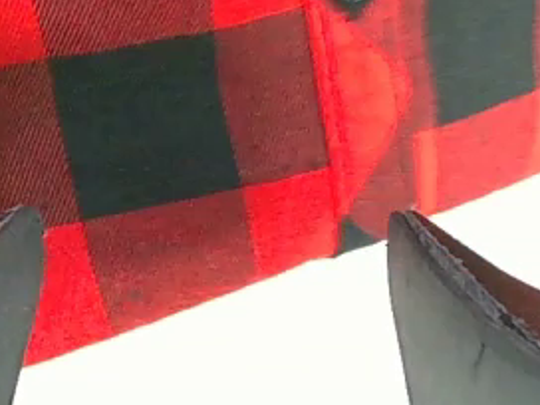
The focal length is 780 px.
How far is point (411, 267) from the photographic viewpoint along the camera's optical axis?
0.13 meters

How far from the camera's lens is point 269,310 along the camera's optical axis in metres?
0.24

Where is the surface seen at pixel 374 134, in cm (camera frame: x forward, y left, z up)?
(20.7, -2.7, 1.8)

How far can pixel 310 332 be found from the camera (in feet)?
0.82

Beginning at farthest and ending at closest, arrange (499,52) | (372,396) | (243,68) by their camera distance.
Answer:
(372,396)
(499,52)
(243,68)

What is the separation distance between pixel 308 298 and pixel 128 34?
11.0 centimetres

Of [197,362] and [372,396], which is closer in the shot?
[197,362]

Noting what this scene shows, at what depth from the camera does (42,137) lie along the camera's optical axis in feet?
0.56

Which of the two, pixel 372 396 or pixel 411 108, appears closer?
pixel 411 108

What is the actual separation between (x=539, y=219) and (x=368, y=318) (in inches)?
2.95

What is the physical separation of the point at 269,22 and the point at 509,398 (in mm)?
119

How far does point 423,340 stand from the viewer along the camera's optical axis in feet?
0.40

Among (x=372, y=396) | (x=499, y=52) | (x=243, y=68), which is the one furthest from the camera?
(x=372, y=396)

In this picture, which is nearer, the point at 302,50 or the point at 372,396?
the point at 302,50

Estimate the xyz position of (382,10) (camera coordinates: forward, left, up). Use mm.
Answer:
(193, -28, 48)

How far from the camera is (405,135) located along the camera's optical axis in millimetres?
212

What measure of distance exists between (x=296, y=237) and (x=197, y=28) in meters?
0.07

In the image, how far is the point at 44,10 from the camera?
15.9 cm

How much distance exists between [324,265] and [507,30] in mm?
87

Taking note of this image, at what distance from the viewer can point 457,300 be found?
102 millimetres

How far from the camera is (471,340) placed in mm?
97

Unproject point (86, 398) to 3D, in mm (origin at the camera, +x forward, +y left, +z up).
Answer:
(220, 51, -54)

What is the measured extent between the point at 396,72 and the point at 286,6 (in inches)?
1.46
